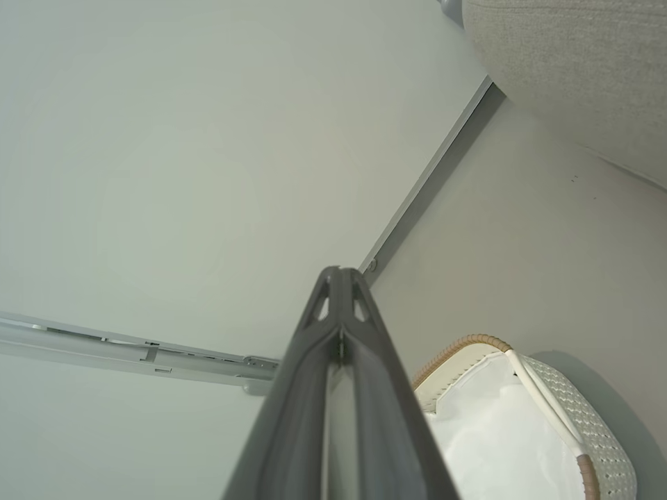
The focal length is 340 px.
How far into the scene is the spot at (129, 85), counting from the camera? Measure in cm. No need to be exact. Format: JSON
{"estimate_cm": 58}
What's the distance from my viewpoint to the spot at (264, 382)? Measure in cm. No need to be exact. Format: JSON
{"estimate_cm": 97}
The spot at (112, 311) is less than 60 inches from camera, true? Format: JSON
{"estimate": true}
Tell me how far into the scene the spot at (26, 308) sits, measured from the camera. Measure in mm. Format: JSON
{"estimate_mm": 769}
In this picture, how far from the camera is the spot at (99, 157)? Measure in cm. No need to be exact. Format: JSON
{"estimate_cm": 63}
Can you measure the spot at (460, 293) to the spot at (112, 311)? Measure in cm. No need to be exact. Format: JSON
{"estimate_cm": 83}
